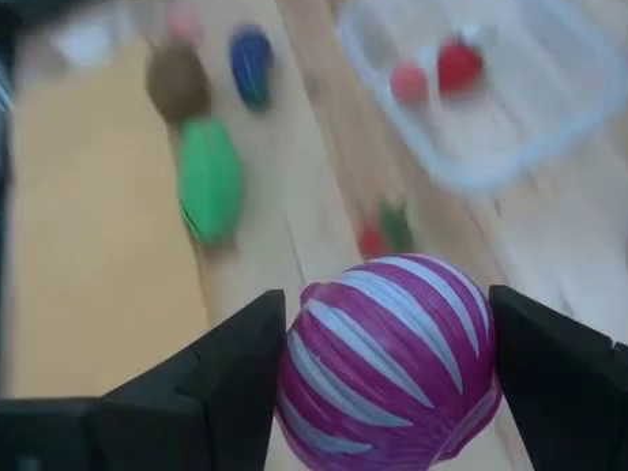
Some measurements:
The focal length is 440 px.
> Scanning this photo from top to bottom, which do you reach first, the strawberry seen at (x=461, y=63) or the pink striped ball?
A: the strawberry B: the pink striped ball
A
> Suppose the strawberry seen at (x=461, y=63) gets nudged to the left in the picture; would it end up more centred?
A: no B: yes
B
